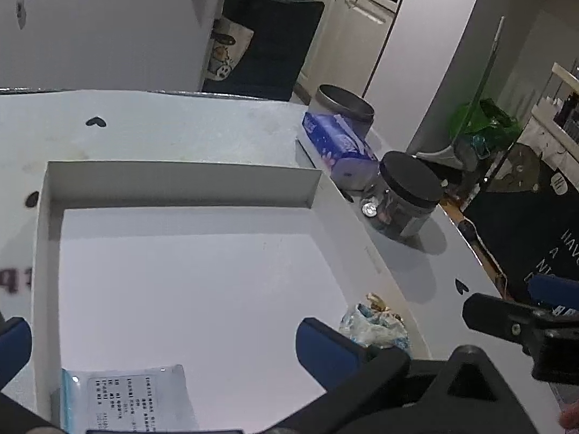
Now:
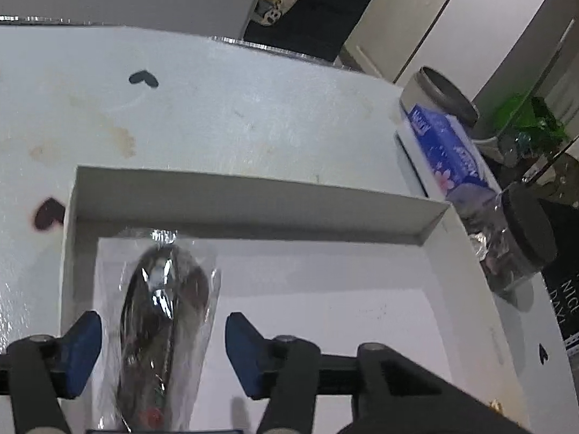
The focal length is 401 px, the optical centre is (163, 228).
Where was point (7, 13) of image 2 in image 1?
[0, 85]
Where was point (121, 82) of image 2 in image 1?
[80, 125]
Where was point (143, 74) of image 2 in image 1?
[96, 119]
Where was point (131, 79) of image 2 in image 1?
[87, 123]
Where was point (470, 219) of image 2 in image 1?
[364, 190]
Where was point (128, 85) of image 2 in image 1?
[85, 127]
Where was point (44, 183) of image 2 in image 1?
[32, 184]
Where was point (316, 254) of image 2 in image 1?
[214, 214]
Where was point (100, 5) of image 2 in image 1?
[74, 78]
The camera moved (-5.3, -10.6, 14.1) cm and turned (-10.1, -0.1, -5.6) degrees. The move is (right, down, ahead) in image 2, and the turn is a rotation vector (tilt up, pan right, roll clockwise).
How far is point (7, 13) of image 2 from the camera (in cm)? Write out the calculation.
Match in image 1: (0, 85)
Lens distortion: too large to triangulate
Depth by eye ≈ 89.5 cm
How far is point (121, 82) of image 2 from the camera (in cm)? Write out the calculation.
Match in image 1: (80, 125)
Lens distortion: too large to triangulate
Depth by eye ≈ 34.6 cm
